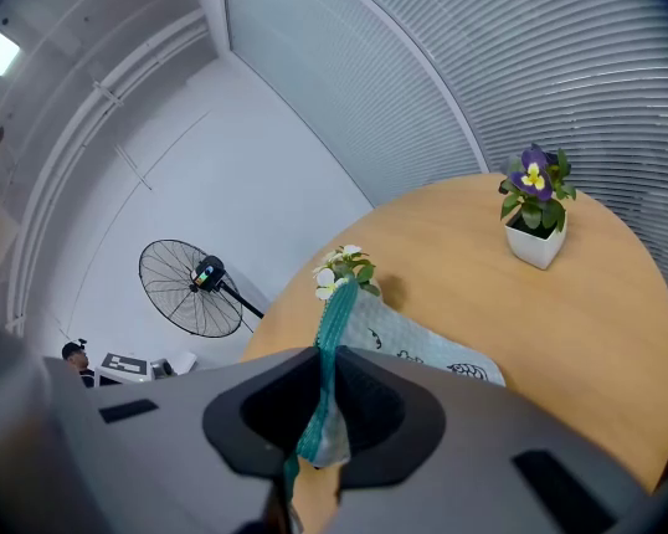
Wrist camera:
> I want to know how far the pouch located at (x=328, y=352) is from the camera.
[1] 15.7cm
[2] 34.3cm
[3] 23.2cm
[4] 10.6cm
4
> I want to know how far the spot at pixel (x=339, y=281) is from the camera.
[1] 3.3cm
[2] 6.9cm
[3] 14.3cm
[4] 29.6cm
4
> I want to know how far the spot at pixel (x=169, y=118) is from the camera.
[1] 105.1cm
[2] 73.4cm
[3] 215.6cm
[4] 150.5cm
1
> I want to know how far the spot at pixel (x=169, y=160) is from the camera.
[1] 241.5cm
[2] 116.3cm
2
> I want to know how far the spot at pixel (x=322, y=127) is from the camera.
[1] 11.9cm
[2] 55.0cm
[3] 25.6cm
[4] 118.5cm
4
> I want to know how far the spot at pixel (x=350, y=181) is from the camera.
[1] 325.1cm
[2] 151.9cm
2
